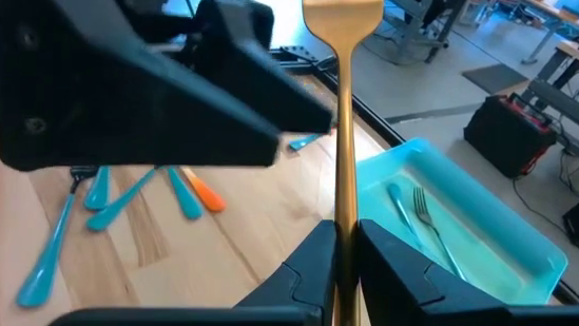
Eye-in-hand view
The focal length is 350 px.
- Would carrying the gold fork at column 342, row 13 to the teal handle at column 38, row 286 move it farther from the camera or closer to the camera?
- Farther.
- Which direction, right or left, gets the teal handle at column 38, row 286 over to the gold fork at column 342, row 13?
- Right.
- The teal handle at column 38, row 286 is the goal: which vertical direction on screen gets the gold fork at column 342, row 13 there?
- Down.
